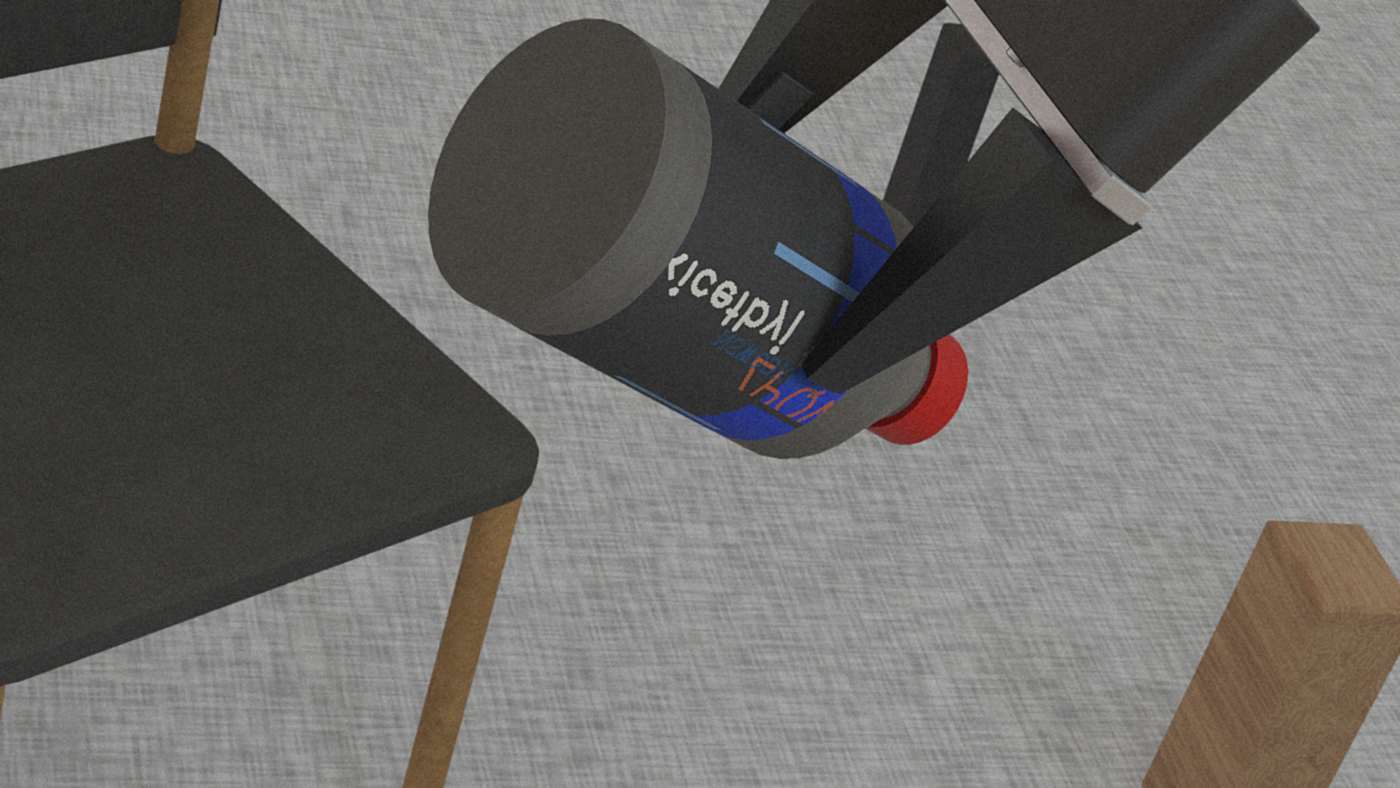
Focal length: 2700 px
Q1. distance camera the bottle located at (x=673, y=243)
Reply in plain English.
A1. The bottle located at (x=673, y=243) has a depth from the camera of 0.54m.

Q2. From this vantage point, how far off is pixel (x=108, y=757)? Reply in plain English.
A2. The camera is separated from pixel (x=108, y=757) by 2.05m.

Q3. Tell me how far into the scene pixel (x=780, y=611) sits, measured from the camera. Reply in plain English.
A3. Relative to the camera, pixel (x=780, y=611) sits at a depth of 2.40m.

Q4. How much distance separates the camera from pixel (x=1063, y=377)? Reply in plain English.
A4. From where the picture was taken, pixel (x=1063, y=377) is about 2.83m away.

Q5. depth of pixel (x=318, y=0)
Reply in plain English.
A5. Pixel (x=318, y=0) appears at a camera distance of 3.08m.

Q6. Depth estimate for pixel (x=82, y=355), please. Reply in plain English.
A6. The camera depth at pixel (x=82, y=355) is 1.68m.

